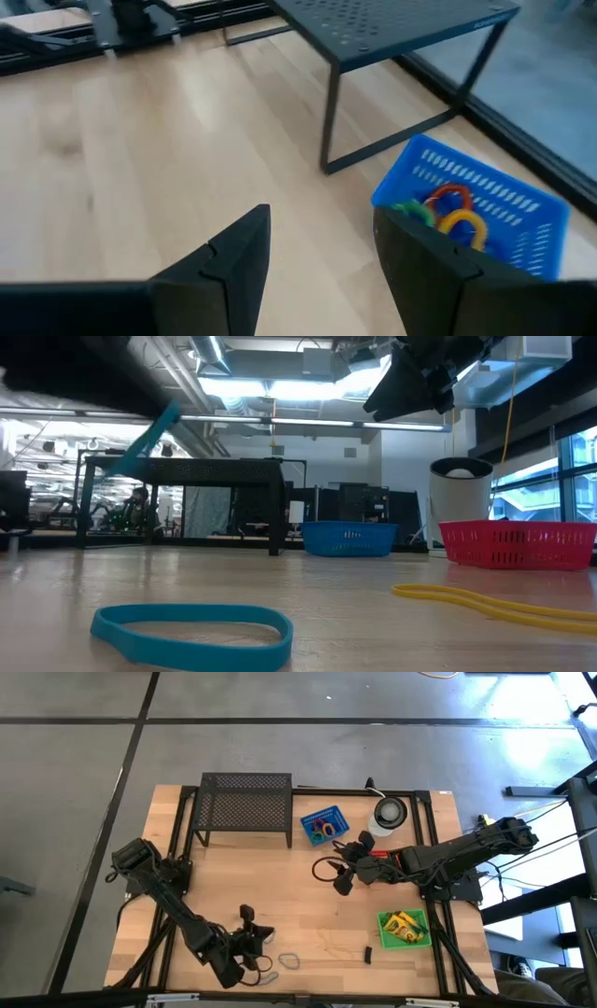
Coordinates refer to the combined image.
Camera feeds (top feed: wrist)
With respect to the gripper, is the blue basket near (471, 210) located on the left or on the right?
right
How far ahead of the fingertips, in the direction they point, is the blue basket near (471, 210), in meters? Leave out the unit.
0.172
